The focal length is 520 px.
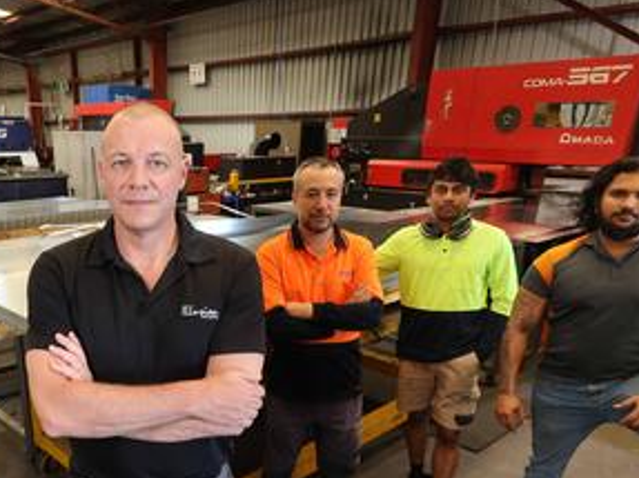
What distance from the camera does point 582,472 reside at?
362 cm

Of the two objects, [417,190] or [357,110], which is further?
[357,110]

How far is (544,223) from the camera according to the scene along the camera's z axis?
5.31 meters

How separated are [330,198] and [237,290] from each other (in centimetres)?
91

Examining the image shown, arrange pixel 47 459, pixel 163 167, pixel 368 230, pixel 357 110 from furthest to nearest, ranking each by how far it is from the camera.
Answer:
pixel 357 110 → pixel 368 230 → pixel 47 459 → pixel 163 167

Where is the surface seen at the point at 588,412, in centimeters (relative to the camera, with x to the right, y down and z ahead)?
(106, 74, 246)

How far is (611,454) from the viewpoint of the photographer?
12.7 feet

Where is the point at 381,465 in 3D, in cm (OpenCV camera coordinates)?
(35, 147, 343)

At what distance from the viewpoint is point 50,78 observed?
697 inches

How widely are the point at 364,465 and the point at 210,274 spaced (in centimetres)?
255

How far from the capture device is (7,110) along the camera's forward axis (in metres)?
20.4

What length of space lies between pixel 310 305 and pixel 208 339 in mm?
802

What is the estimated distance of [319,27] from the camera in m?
11.1

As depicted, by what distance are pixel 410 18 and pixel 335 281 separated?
8.80m

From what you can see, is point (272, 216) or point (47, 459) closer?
point (47, 459)

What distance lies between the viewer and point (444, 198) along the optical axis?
2669 millimetres

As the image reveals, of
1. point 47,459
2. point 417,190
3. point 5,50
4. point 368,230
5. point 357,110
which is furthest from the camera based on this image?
point 5,50

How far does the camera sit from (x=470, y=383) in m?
2.68

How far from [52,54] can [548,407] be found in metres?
19.0

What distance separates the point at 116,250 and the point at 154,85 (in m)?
13.5

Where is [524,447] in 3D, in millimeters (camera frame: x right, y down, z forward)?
(1295, 1426, 3832)

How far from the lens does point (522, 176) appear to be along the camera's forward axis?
5533 millimetres
